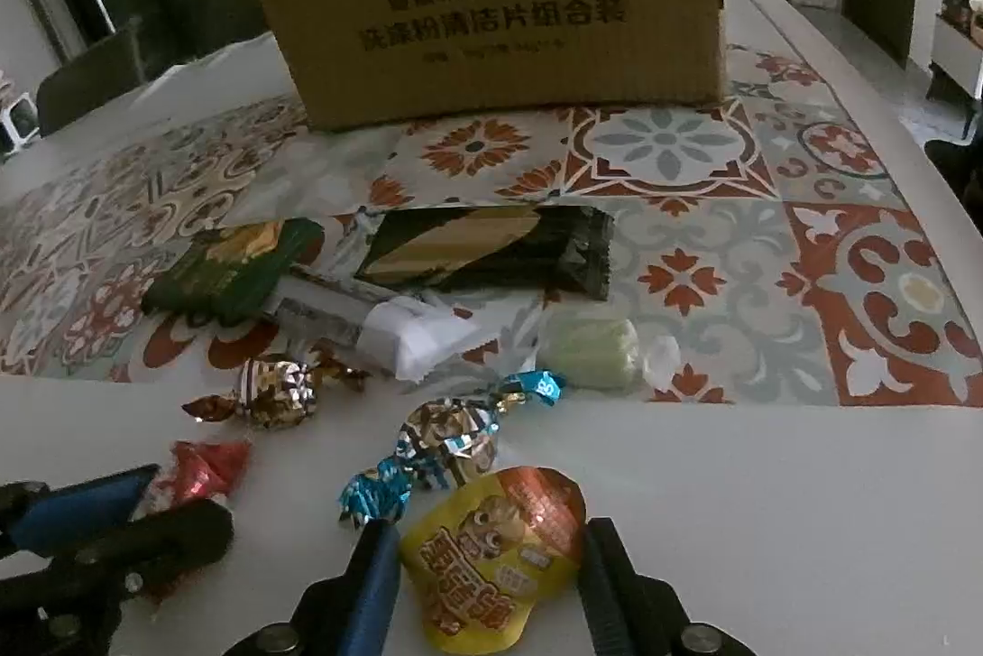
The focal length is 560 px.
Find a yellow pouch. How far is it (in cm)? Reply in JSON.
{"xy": [497, 549], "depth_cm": 11.0}
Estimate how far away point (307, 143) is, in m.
0.30
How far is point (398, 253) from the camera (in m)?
0.19
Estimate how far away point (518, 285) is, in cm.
18.5
